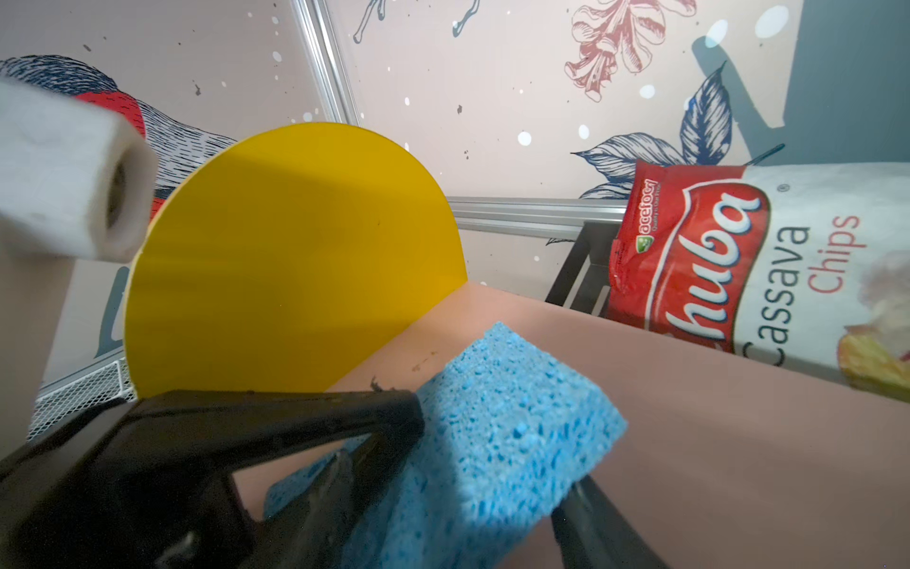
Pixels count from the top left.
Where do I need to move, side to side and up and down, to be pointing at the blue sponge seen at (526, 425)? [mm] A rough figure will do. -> right: 22 millimetres / up: 10 millimetres
